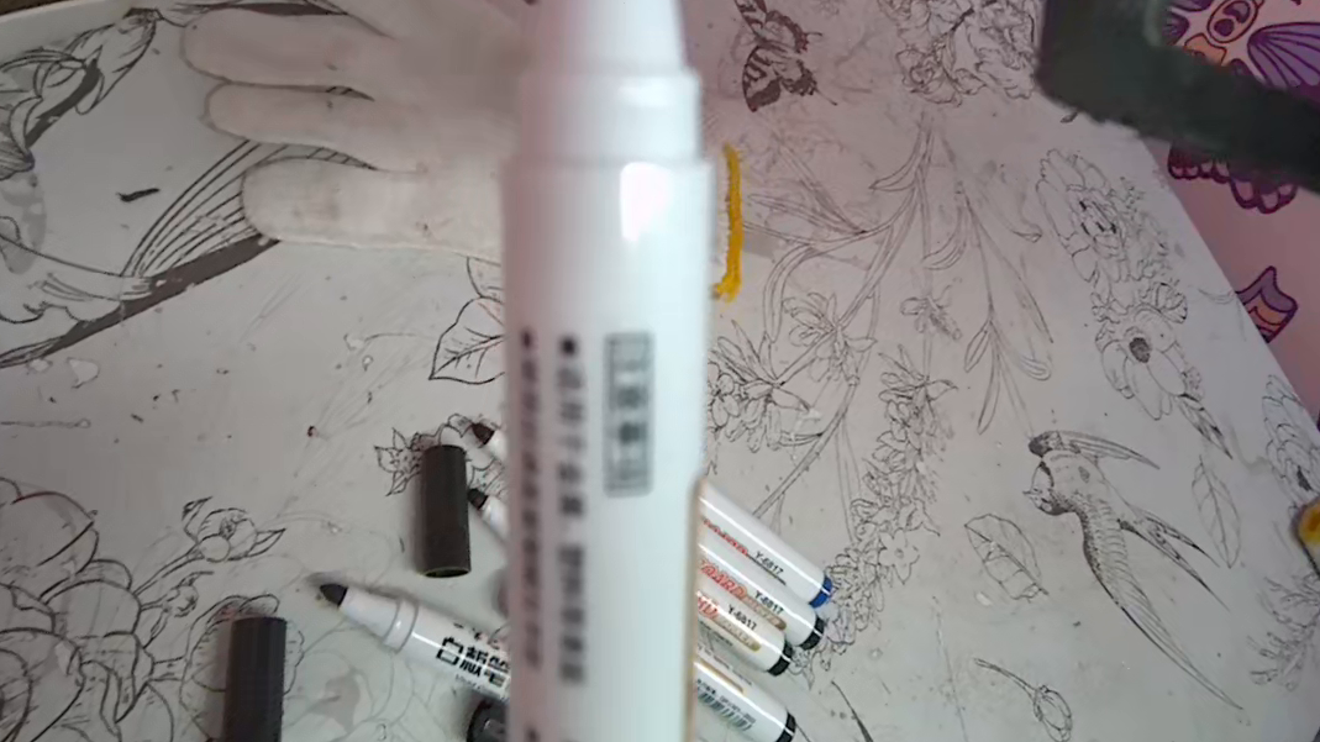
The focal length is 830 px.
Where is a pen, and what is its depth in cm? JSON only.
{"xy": [609, 179], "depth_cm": 4.9}
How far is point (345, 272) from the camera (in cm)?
26.4
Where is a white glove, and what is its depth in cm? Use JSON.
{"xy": [420, 46], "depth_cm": 30.7}
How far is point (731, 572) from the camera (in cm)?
27.7
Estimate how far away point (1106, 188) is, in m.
0.558
